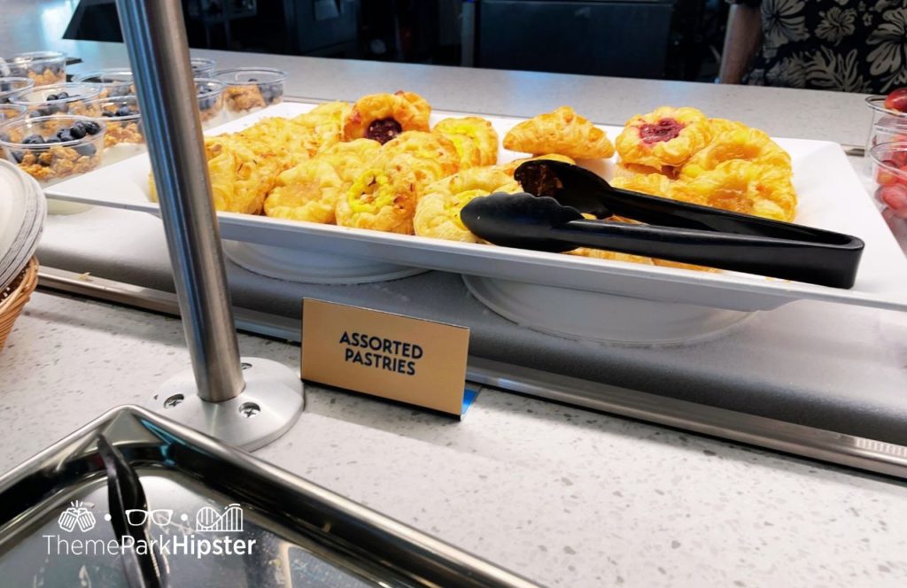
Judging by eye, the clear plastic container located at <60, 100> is 78 cm from the camera.
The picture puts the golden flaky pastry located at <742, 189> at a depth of 60 cm.
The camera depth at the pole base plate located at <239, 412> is 47 cm.
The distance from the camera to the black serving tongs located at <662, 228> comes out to 47 cm.
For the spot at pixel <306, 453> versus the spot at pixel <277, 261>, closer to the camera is the spot at pixel <306, 453>.
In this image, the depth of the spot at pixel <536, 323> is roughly 53 cm.
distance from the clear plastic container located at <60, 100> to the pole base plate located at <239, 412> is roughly 45 cm
